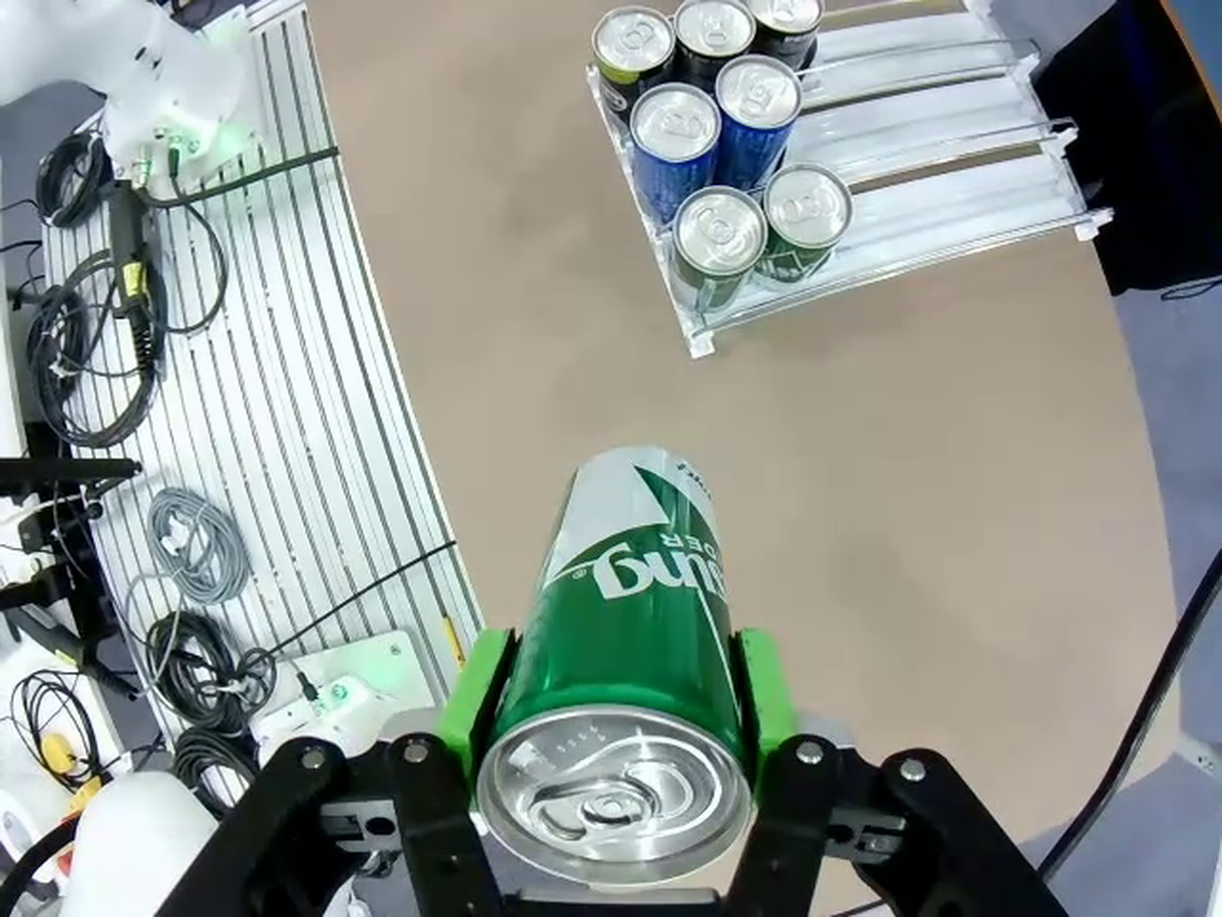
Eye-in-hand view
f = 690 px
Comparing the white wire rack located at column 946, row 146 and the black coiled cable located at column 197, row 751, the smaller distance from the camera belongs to the white wire rack.
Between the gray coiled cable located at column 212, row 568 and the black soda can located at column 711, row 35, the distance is 721 mm.
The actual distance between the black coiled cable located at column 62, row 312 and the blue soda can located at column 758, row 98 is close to 870 mm.
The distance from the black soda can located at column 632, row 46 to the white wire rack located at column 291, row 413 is 507 mm.
